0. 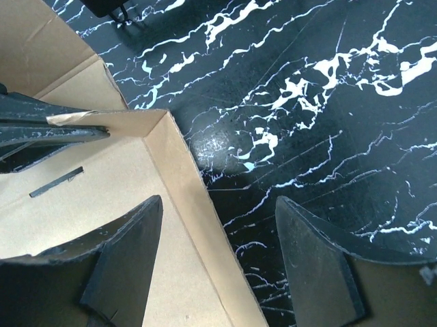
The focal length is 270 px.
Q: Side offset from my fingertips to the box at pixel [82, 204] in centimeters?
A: Left 10.8 centimetres
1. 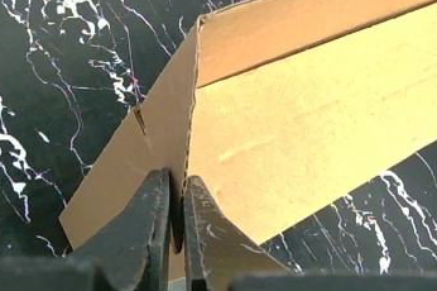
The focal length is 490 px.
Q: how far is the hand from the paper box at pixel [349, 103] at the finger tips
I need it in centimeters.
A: 10.0 centimetres
